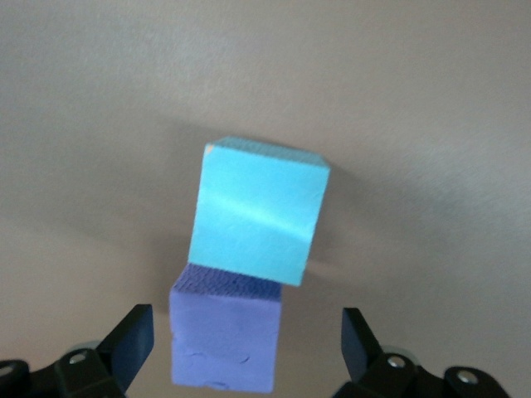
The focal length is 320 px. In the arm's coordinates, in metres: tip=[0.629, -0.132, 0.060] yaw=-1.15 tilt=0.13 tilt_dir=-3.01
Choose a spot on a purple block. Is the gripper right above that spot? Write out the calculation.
Purple block: pixel (224, 340)
Where the gripper would land: (249, 317)
Offset right in the picture ≈ -0.014 m
Offset up in the picture ≈ -0.014 m
Picture right, in the arm's axes = (cos(yaw), sin(yaw)) = (cos(-1.15), sin(-1.15)) = (0.408, -0.913)
Picture up, in the arm's axes = (-sin(yaw), cos(yaw)) = (0.913, 0.408)
Move = offset right × picture right + offset up × picture up = -0.014 × (0.408, -0.913) + (-0.014) × (0.913, 0.408) = (-0.018, 0.007) m
Goal = tip + move = (0.629, -0.132) + (-0.018, 0.007) = (0.611, -0.125) m
Length of the move = √((-0.018)² + 0.007²) = 0.019 m
Lined up (within 0.02 m)? 0.019 < 0.02, so yes
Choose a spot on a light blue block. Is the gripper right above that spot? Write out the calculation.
Light blue block: pixel (258, 211)
Where the gripper would land: (249, 317)
Offset right in the picture ≈ 0.006 m
Offset up in the picture ≈ 0.058 m
Picture right, in the arm's axes = (cos(yaw), sin(yaw)) = (cos(-1.15), sin(-1.15)) = (0.408, -0.913)
Picture up, in the arm's axes = (-sin(yaw), cos(yaw)) = (0.913, 0.408)
Move = offset right × picture right + offset up × picture up = 0.006 × (0.408, -0.913) + 0.058 × (0.913, 0.408) = (0.055, 0.018) m
Goal = tip + move = (0.629, -0.132) + (0.055, 0.018) = (0.684, -0.114) m
Length of the move = √(0.055² + 0.018²) = 0.058 m
Lined up (within 0.02 m)? 0.058 ≥ 0.02, so no
